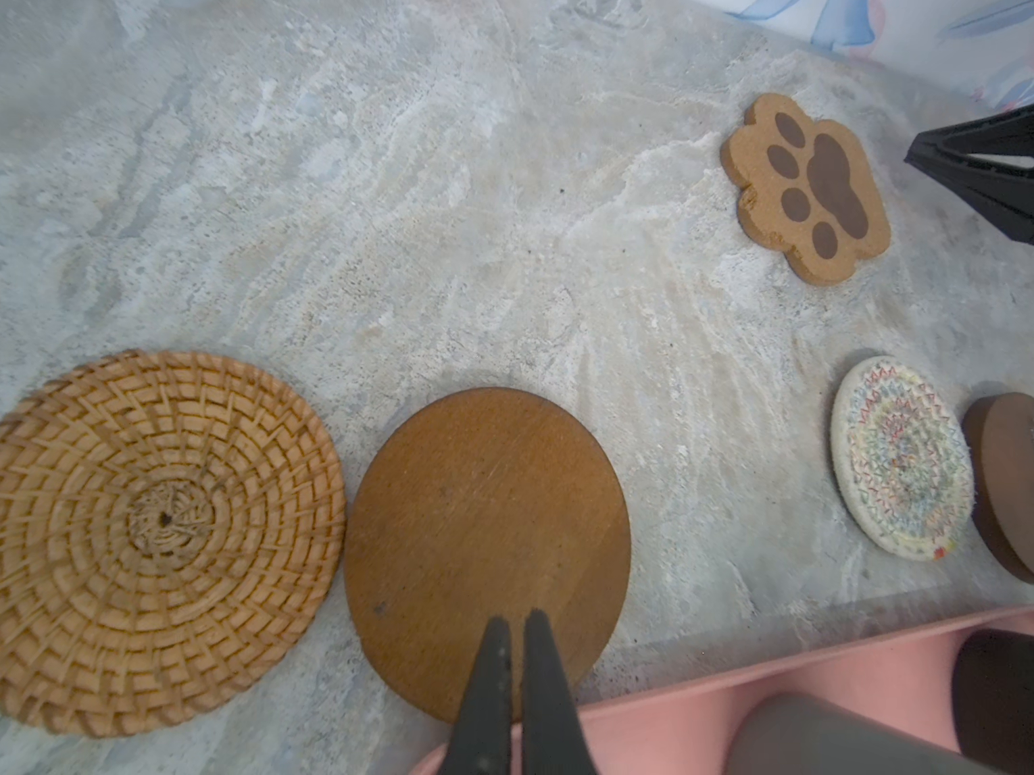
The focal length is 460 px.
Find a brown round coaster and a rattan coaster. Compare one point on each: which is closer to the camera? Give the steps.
Brown round coaster: at (484, 525), depth: about 16.7 cm
Rattan coaster: at (139, 540), depth: about 13.9 cm
Compare the depths: 13.9 < 16.7
Closer: rattan coaster
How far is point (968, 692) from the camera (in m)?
0.225
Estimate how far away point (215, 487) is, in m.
0.147
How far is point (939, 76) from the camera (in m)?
0.392
